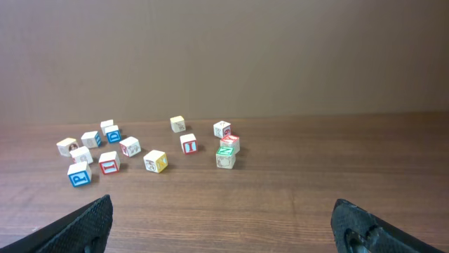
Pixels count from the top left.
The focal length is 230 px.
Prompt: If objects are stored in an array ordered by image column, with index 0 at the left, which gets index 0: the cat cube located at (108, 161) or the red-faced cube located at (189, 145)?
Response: the cat cube

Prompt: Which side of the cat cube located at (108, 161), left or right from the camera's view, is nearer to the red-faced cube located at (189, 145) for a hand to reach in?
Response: right

